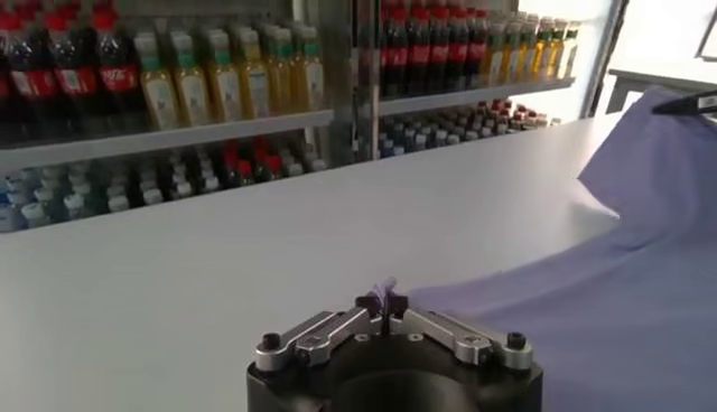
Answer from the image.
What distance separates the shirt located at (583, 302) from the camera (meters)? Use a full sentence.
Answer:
Looking through the camera, the shirt located at (583, 302) is about 0.281 m away.
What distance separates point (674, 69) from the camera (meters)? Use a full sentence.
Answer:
Looking through the camera, point (674, 69) is about 1.184 m away.
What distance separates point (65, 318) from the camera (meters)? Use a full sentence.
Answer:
Looking through the camera, point (65, 318) is about 0.262 m away.
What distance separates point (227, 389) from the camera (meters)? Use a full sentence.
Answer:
Looking through the camera, point (227, 389) is about 0.217 m away.
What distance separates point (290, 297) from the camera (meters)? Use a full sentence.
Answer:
Looking through the camera, point (290, 297) is about 0.283 m away.
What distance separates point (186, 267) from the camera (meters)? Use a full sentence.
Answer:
Looking through the camera, point (186, 267) is about 0.312 m away.
